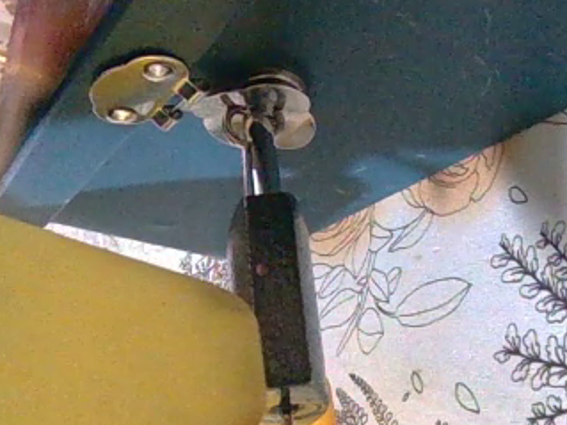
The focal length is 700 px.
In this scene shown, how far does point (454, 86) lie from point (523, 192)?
0.026 meters

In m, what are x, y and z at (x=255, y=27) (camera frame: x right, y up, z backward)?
(-0.004, 0.025, -0.092)

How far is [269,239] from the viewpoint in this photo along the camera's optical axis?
9.6cm

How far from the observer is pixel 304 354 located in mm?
89

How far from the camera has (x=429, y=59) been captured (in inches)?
4.01

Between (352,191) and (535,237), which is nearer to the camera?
(535,237)

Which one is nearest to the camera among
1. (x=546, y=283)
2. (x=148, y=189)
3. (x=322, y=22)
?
(x=322, y=22)

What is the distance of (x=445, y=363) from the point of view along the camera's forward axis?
128 mm

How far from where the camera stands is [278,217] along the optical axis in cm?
9.8

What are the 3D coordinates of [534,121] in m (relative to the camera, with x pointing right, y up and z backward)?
(0.044, 0.016, -0.122)

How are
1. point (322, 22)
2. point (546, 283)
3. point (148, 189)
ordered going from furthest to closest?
1. point (148, 189)
2. point (546, 283)
3. point (322, 22)

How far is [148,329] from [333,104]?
0.057 m

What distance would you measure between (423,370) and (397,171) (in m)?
0.040

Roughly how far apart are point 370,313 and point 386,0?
3.14 inches

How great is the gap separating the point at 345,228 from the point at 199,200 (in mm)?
36

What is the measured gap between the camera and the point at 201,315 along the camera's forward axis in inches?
2.91

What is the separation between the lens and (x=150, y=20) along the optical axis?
0.091 meters

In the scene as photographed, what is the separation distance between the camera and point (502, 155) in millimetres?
128

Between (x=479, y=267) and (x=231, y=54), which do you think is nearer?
(x=231, y=54)

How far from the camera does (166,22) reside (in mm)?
91

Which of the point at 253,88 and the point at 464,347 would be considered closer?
the point at 253,88

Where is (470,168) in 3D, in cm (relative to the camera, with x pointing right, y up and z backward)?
(3.6, 0.9, -13.5)
